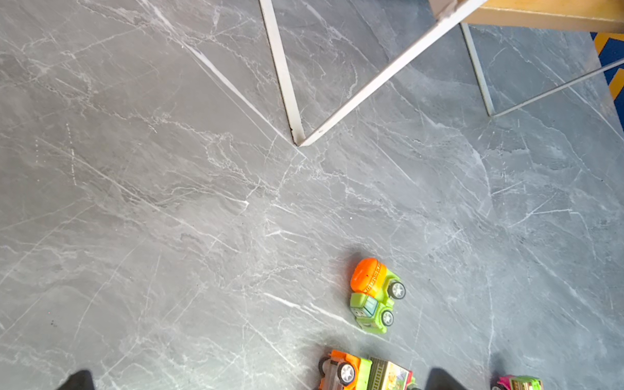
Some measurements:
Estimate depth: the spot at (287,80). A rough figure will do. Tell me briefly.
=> 31cm from the camera.
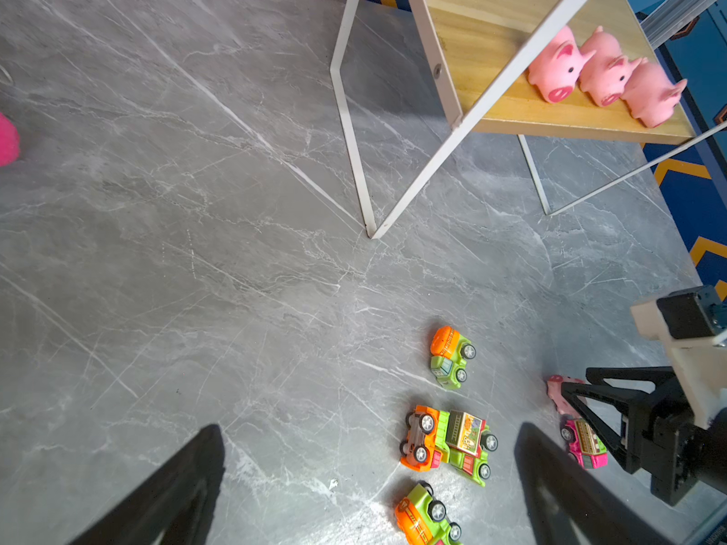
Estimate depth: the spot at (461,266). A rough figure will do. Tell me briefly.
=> 35cm from the camera.
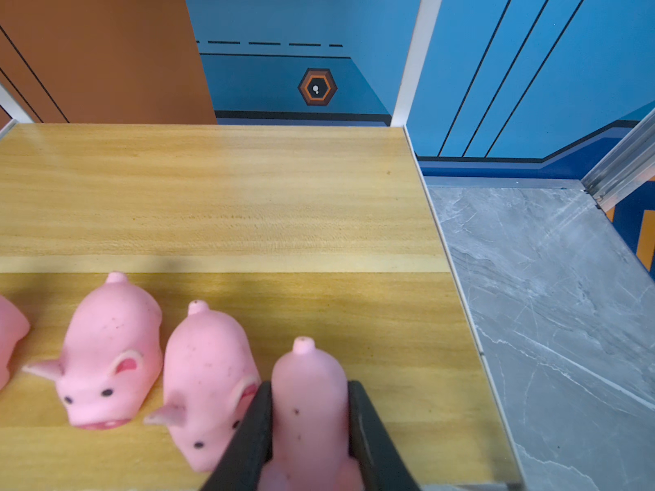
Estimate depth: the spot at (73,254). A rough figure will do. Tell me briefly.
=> 13cm from the camera.
